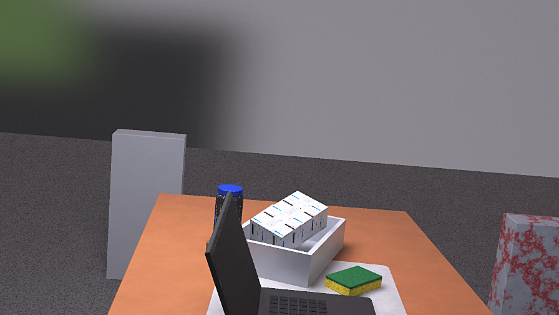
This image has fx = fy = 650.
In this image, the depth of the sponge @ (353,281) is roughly 4 feet.
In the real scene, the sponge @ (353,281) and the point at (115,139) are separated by 6 feet, point to point.
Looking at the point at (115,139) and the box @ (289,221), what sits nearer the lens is the box @ (289,221).
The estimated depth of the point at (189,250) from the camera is 5 feet.
